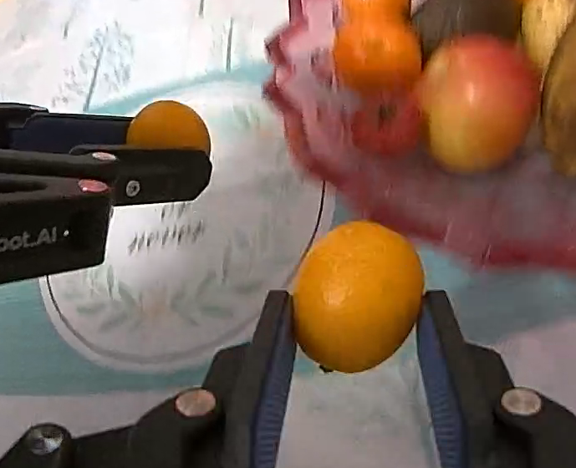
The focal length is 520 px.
The z-distance from the camera to pixel column 190, row 277 is 27.7 cm.
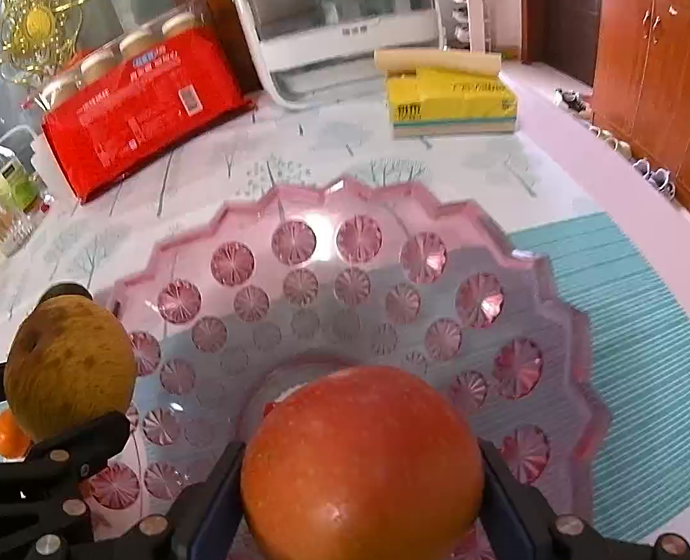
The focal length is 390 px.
The z-distance from the camera to pixel column 237, row 437 is 21.0 cm.
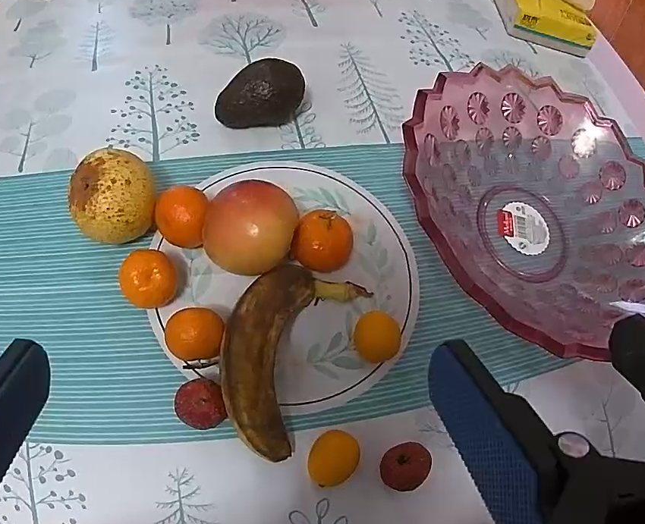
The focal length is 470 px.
The z-distance from the camera to pixel column 551, row 360 is 34.3 cm.
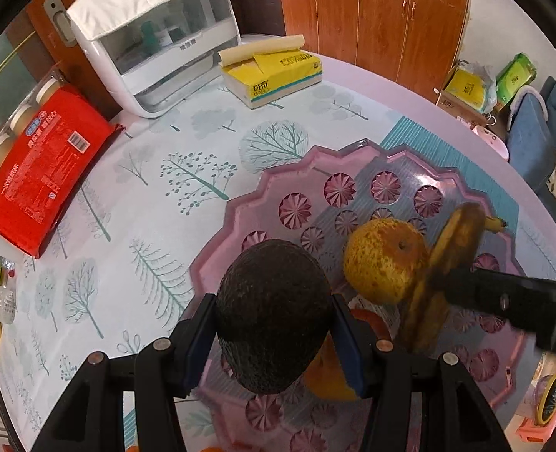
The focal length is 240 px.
The z-distance from the camera to pixel column 368, row 183 is 19.3 cm.
